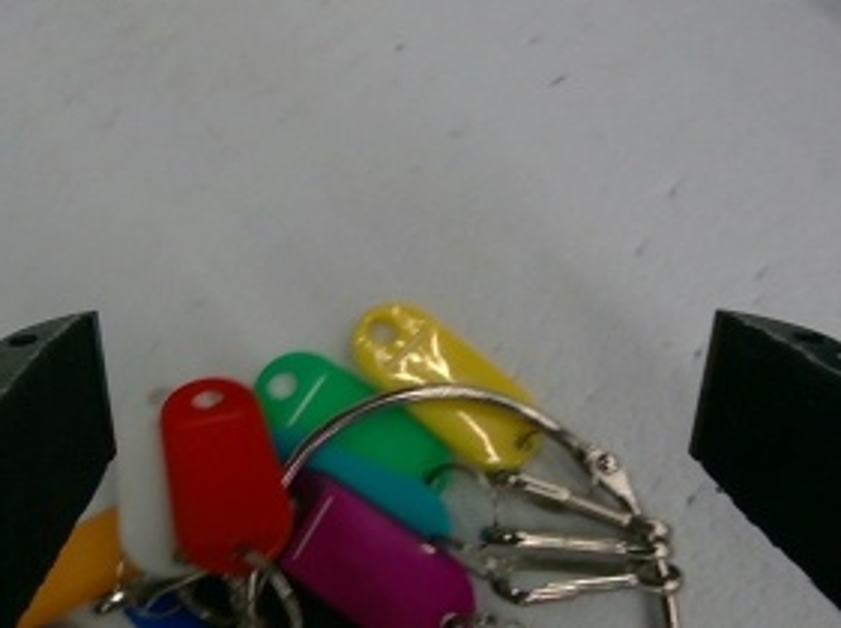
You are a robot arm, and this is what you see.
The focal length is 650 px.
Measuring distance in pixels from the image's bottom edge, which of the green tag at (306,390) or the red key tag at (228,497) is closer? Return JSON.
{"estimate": "the red key tag"}
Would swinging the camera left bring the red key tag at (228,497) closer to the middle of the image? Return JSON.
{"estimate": "yes"}
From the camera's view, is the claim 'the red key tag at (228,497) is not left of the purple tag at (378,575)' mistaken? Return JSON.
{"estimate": "yes"}
